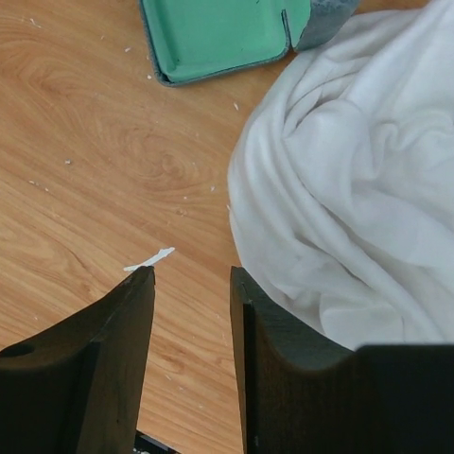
Work out how far left or right the crumpled white cloth near 426,160 is from the claw. Give it in centimeters. A rough figure will do. Positive means left.
=> -11
Work out how far left or right the small white scrap near 164,253 is from the claw. Give it in centimeters. A rough figure will do. Count left as positive.
=> 2
Advance the TCP 3.8 cm along its approach direction: would it remain short of the small white scrap near 164,253? (Y/N)
=> Y
Along the gripper's forward direction, how far do the fingertips have left to the crumpled white cloth near 426,160 in centimeters? A rough figure will do.
=> 6
